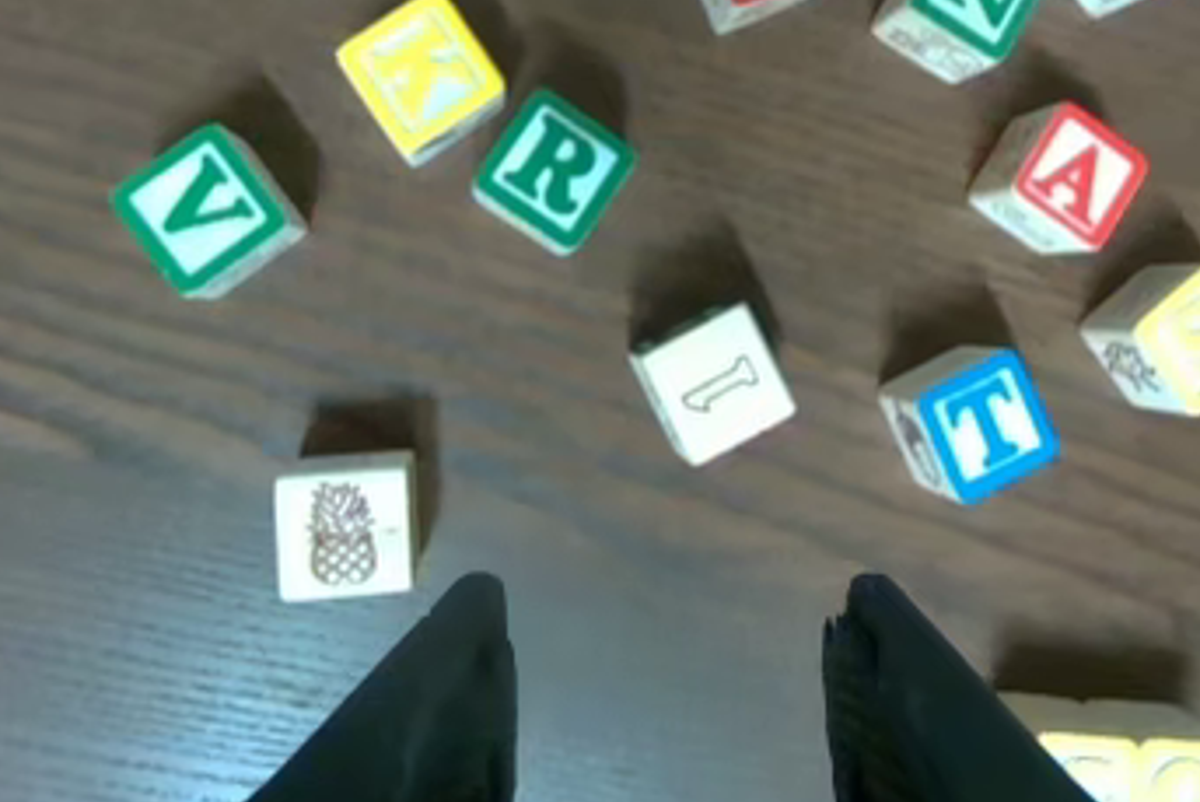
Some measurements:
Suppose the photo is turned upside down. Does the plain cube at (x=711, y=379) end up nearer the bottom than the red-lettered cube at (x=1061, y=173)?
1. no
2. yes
1
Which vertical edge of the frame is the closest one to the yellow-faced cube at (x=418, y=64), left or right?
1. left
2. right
1
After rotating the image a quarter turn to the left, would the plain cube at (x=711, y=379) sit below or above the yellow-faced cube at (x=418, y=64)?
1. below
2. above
2
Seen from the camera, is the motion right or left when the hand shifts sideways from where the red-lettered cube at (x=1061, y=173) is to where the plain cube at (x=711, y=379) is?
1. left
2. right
1
